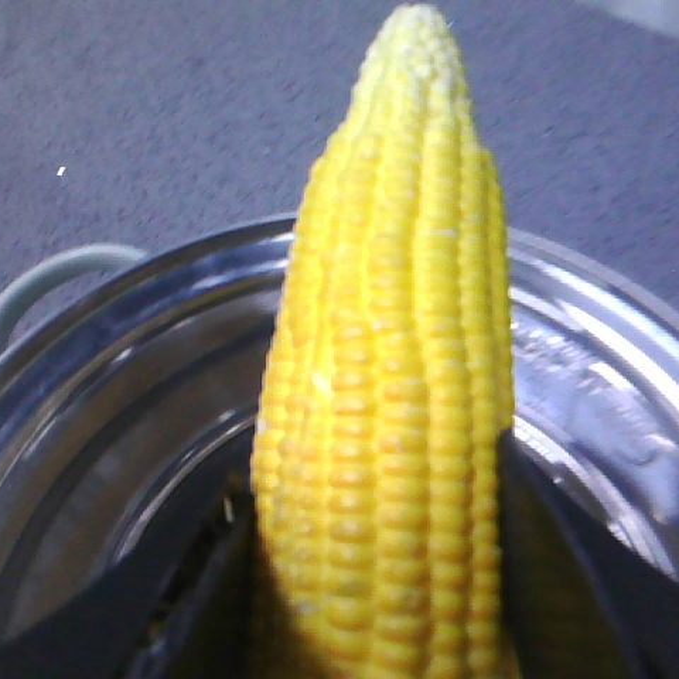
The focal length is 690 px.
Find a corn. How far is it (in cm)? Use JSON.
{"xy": [385, 406], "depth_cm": 9.3}
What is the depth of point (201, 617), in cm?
7.3
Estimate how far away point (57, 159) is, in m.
0.466
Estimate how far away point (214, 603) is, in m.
0.077
